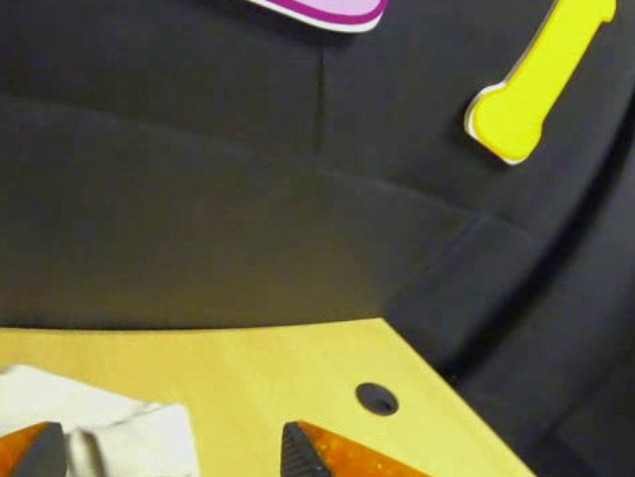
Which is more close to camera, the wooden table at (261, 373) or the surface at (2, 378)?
The surface at (2, 378)
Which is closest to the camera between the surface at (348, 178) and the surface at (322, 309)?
The surface at (348, 178)
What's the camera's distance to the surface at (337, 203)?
Approximately 324 millimeters
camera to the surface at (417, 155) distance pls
Approximately 328 millimeters
